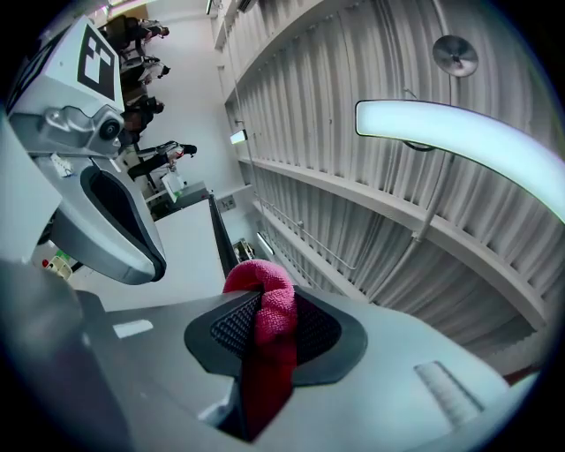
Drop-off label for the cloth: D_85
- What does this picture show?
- A fisheye view, turned on its side, of a robot gripper holding a reddish-pink cloth in a large room with a corrugated ceiling.
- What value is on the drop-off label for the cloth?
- D_85
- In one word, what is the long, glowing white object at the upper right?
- Light
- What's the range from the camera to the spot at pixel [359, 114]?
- 53.2 cm
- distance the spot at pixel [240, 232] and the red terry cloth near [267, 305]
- 500.8 cm
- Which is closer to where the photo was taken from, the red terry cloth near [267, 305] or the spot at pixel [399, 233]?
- the red terry cloth near [267, 305]
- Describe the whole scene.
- The sideways wide-angle view shows a big indoor space with a ribbed, pale ceiling, beams and bright lights. In the foreground, dark gripper fingers pinch a reddish-pink cloth, and another gripper with a black-and-white square marker is on the left. Several people are in the background at the upper left, near a white table surface.
